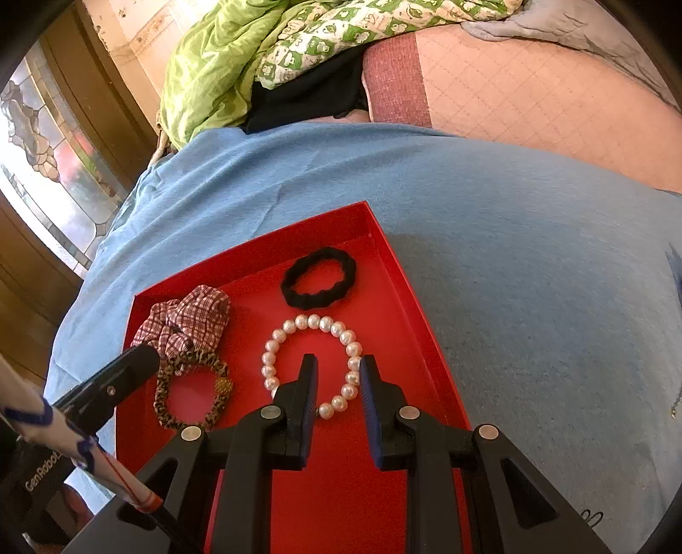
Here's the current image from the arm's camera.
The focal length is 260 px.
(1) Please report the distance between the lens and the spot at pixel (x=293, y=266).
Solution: The depth is 20.4 centimetres.
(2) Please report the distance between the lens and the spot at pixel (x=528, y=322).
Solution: The depth is 14.1 centimetres.
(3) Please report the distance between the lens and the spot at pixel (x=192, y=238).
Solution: The depth is 27.3 centimetres.
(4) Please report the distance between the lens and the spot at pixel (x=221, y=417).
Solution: The depth is 15.5 centimetres.
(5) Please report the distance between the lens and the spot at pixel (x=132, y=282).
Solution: The depth is 26.2 centimetres.
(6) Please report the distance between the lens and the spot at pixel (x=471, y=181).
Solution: The depth is 22.9 centimetres.
